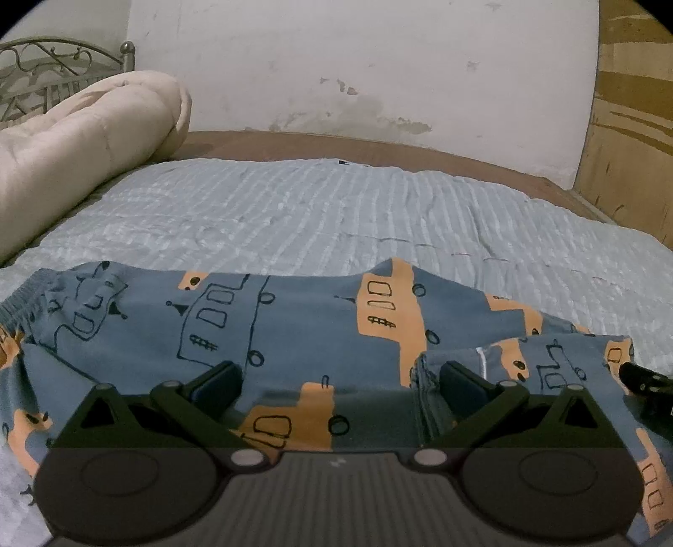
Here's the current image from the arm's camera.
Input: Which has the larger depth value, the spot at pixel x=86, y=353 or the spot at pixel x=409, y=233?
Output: The spot at pixel x=409, y=233
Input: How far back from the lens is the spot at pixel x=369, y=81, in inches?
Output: 42.4 inches
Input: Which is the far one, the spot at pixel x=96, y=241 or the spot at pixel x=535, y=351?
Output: The spot at pixel x=96, y=241
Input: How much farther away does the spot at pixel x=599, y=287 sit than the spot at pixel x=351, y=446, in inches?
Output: 5.6 inches
